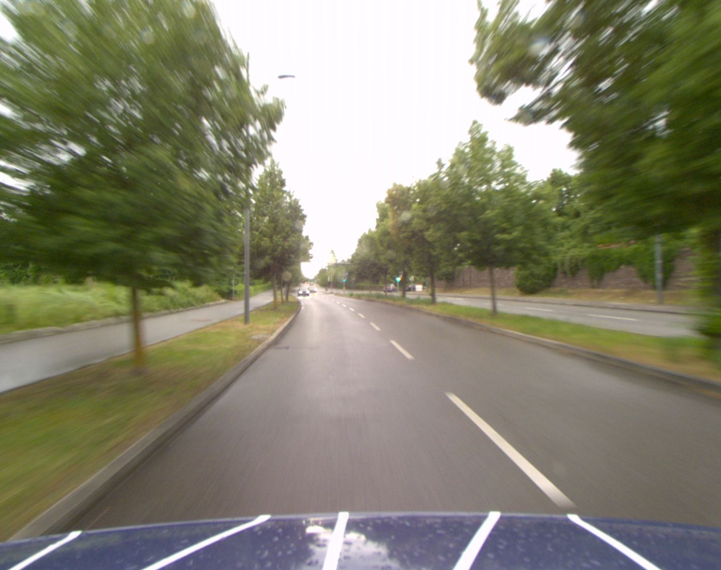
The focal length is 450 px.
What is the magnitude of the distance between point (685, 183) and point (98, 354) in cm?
1140

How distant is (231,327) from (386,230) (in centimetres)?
1556

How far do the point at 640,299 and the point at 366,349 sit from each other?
23.8m

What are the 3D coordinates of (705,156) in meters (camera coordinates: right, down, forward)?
(4.73, -1.77, 6.35)

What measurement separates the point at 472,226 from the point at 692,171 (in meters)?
10.4

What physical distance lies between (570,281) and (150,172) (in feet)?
127

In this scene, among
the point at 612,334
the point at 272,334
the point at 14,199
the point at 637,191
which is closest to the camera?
the point at 14,199

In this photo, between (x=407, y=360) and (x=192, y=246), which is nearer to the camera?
(x=192, y=246)

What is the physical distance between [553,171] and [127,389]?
1942 inches

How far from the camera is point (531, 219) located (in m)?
15.6

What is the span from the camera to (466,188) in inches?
635

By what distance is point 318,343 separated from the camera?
43.0 feet

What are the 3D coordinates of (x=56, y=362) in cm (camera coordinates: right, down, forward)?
(-619, 157, 883)

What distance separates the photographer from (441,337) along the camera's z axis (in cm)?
1317

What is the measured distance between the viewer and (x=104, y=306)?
16.4 meters

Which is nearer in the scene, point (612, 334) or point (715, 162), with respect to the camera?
point (715, 162)

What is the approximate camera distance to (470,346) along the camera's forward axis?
11.4 meters

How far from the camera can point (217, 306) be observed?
29.8 m

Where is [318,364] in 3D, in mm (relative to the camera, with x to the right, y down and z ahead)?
(-916, 1700, 9547)

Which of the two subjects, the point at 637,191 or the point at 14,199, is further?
the point at 637,191

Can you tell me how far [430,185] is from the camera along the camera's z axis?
54.8 feet

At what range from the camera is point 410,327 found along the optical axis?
1649cm

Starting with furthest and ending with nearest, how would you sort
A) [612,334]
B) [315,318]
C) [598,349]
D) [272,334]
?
[315,318] → [272,334] → [612,334] → [598,349]
